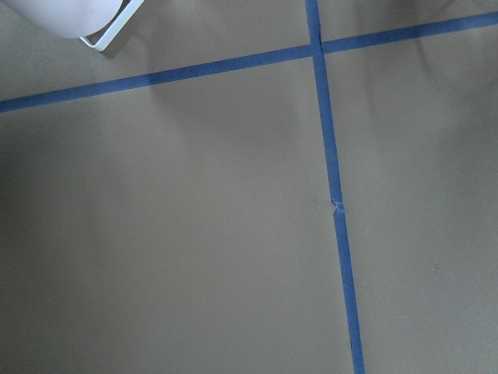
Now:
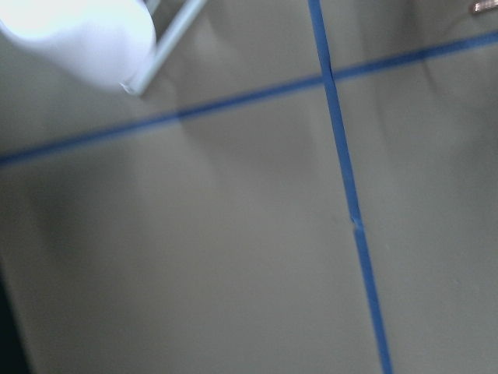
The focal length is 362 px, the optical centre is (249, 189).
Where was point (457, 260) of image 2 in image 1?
[436, 249]
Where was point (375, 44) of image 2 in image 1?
[369, 15]
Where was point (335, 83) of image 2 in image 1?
[324, 56]
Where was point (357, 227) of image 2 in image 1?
[338, 209]
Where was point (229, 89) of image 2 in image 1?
[208, 52]
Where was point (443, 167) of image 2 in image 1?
[430, 152]
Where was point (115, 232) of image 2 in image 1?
[69, 207]
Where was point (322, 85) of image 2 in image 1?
[310, 56]
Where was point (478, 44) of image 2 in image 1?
[473, 25]
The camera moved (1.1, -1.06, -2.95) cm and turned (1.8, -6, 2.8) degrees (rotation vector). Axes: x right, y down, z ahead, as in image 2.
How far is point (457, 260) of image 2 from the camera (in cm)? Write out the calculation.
Match in image 1: (436, 249)
Lens distortion: small
Corrected for the turn = (436, 249) rotated by (-1.8, 6, -2.8) degrees = (491, 254)
Shift in x = 491 − 457 = 34 px
Pixels from centre = 491 − 249 = 242 px
Depth = (focal length × move right − pixels from centre × move ahead) / shift = (362 × 1.1 − 242 × (-2.95)) / 34 = (398.2 − (-713.9)) / 34 = 1112.1 / 34 = 32.7 cm
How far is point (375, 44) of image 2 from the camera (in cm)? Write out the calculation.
Match in image 1: (369, 15)
Lens distortion: small
Corrected for the turn = (369, 15) rotated by (-1.8, 6, -2.8) degrees = (402, 15)
Shift in y = 15 − 44 = -29 px
Pixels from centre = 15 − 189 = -174 px
Depth = (focal length × move down − pixels from centre × move ahead) / shift = (362 × (-1.06) − (-174) × (-2.95)) / (-29) = (-383.72 − 513.3) / (-29) = -897.02 / (-29) = 30.9 cm
